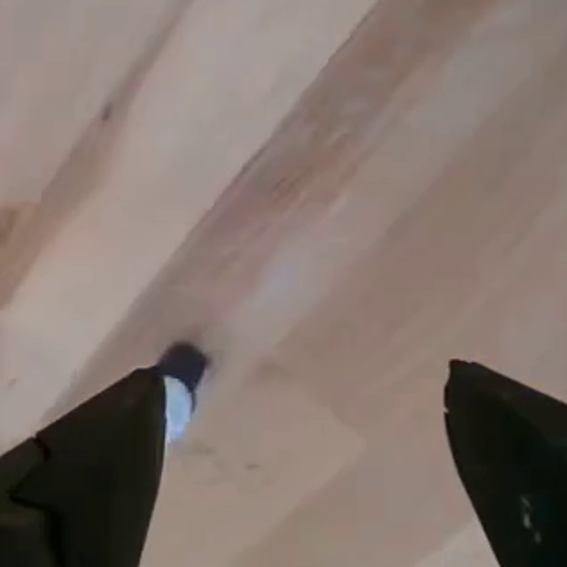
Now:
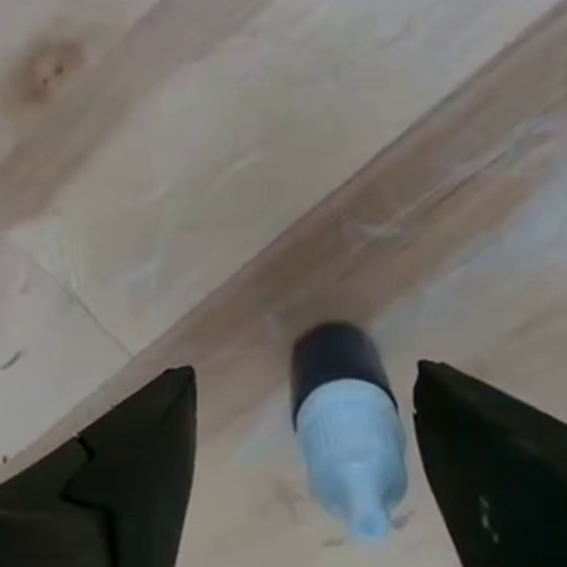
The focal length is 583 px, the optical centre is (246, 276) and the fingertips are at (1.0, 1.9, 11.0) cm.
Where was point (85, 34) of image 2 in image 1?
[19, 205]
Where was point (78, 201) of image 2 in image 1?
[29, 293]
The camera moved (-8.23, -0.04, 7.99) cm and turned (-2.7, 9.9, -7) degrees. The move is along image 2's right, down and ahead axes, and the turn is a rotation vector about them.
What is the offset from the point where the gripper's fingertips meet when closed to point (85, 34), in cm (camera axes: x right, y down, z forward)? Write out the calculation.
Same point in image 1: (19, 205)
Lens distortion: small
Corrected for the turn = (19, 205) rotated by (2.7, -9.9, 7) degrees = (-95, 133)
Shift in x = -95 - 85 = -180 px
Pixels from centre = -95 - 246 = -341 px
Depth = (focal length · move right - pixels from centre · move ahead) / shift = (583 · (-8.23) - (-341) · 7.99) / (-180) = (-4798.09 - (-2724.59)) / (-180) = -2073.5 / (-180) = 11.5 cm
Right of the camera = (x - centre x) · depth / focal length = (85 - 246) · 11.5 / 583 = -3.2 cm
Down from the camera = (y - centre y) · depth / focal length = (34 - 276) · 11.5 / 583 = -4.8 cm
Offset = (right, down, depth) - fingertips = (-3.2, -4.8, 11.5) - (1.0, 1.9, 11.0) = (-4.2, -6.7, 0.5) cm
If I closed now, would that point be between the fingertips? no
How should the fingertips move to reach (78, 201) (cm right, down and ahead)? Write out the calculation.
Same point in image 1: (29, 293)
Lens distortion: small
Corrected for the turn = (29, 293) rotated by (2.7, -9.9, 7) degrees = (-94, 230)
Shift in x = -94 - 78 = -172 px
Pixels from centre = -94 - 246 = -340 px
Depth = (focal length · move right - pixels from centre · move ahead) / shift = (583 · (-8.23) - (-340) · 7.99) / (-172) = (-4798.09 - (-2716.6)) / (-172) = -2081.49 / (-172) = 12.1 cm
Right of the camera = (x - centre x) · depth / focal length = (78 - 246) · 12.1 / 583 = -3.5 cm
Down from the camera = (y - centre y) · depth / focal length = (201 - 276) · 12.1 / 583 = -1.6 cm
Offset = (right, down, depth) - fingertips = (-3.5, -1.6, 12.1) - (1.0, 1.9, 11.0) = (-4.5, -3.5, 1.1) cm
If I closed now, would that point be between the fingertips? no
